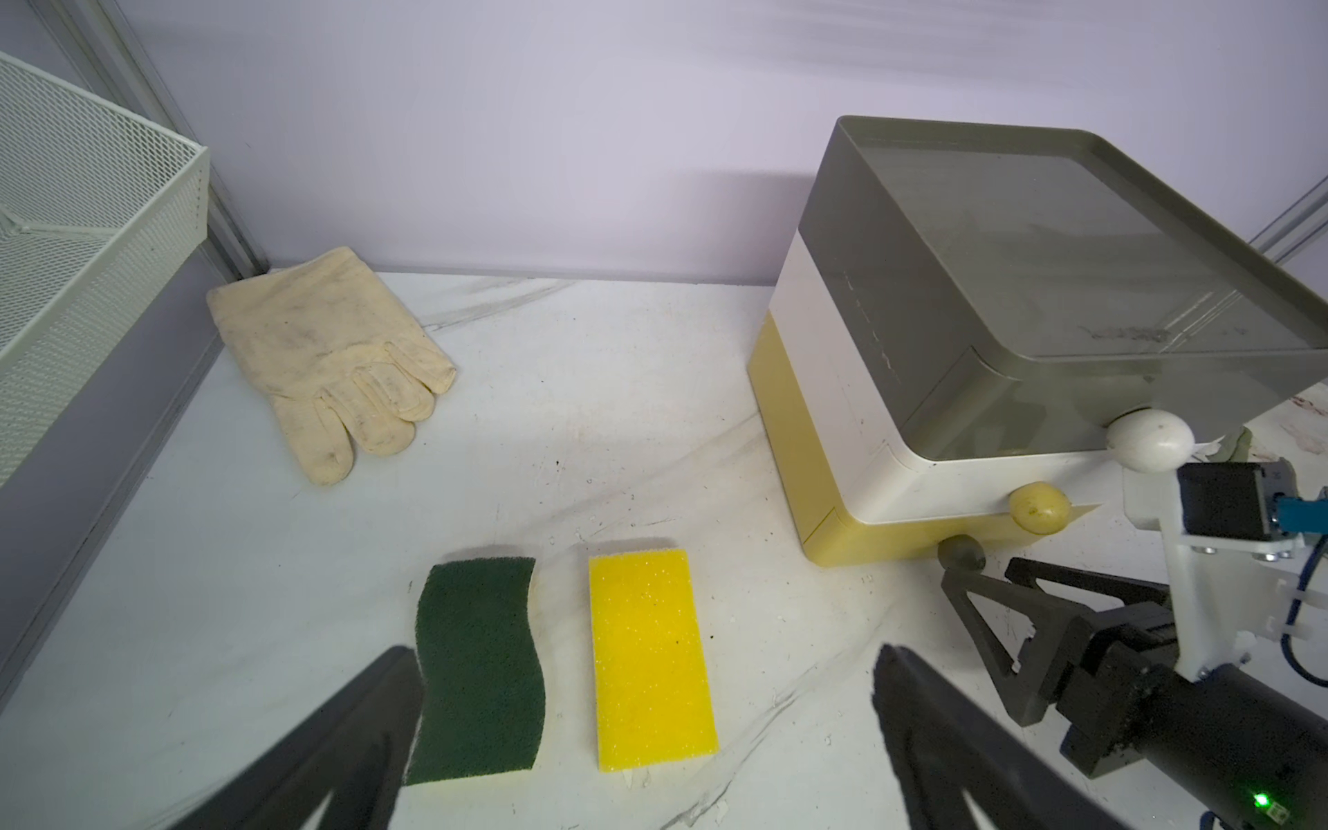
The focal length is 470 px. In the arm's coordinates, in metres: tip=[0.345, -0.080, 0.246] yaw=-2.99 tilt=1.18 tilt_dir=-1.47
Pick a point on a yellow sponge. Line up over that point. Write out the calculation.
Yellow sponge: at (652, 687)
Spot straight below the gripper: (614, 772)
Error right in the picture ≈ 0.020 m
Error up in the picture ≈ 0.038 m
Picture right, in the arm's axes = (cos(yaw), sin(yaw)) = (cos(-2.99), sin(-2.99)) = (-0.989, -0.151)
Picture up, in the arm's axes = (-sin(yaw), cos(yaw)) = (0.151, -0.989)
Move = error right · picture right + error up · picture up = 0.020 · (-0.989, -0.151) + 0.038 · (0.151, -0.989) = (-0.014, -0.041) m
New position = tip + move = (0.345, -0.080) + (-0.014, -0.041) = (0.331, -0.121) m
Distance to move = √((-0.014)² + (-0.041)²) = 0.043 m
Lined up already (within 0.02 m)? 0.043 ≥ 0.02, so no
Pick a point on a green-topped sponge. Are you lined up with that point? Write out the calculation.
Green-topped sponge: at (481, 727)
Spot straight below the gripper: (614, 772)
Error right in the picture ≈ -0.075 m
Error up in the picture ≈ 0.019 m
Picture right, in the arm's axes = (cos(yaw), sin(yaw)) = (cos(-2.99), sin(-2.99)) = (-0.989, -0.151)
Picture up, in the arm's axes = (-sin(yaw), cos(yaw)) = (0.151, -0.989)
Move = error right · picture right + error up · picture up = -0.075 · (-0.989, -0.151) + 0.019 · (0.151, -0.989) = (0.077, -0.007) m
New position = tip + move = (0.345, -0.080) + (0.077, -0.007) = (0.422, -0.087) m
Distance to move = √(0.077² + (-0.007)²) = 0.077 m
Lined up (within 0.02 m)? 0.077 ≥ 0.02, so no
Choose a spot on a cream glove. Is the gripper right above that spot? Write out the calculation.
Cream glove: at (329, 344)
Spot straight below the gripper: (614, 772)
Error right in the picture ≈ -0.268 m
Error up in the picture ≈ 0.288 m
Picture right, in the arm's axes = (cos(yaw), sin(yaw)) = (cos(-2.99), sin(-2.99)) = (-0.989, -0.151)
Picture up, in the arm's axes = (-sin(yaw), cos(yaw)) = (0.151, -0.989)
Move = error right · picture right + error up · picture up = -0.268 · (-0.989, -0.151) + 0.288 · (0.151, -0.989) = (0.309, -0.244) m
New position = tip + move = (0.345, -0.080) + (0.309, -0.244) = (0.654, -0.324) m
Distance to move = √(0.309² + (-0.244)²) = 0.394 m
Lined up (within 0.02 m)? 0.394 ≥ 0.02, so no
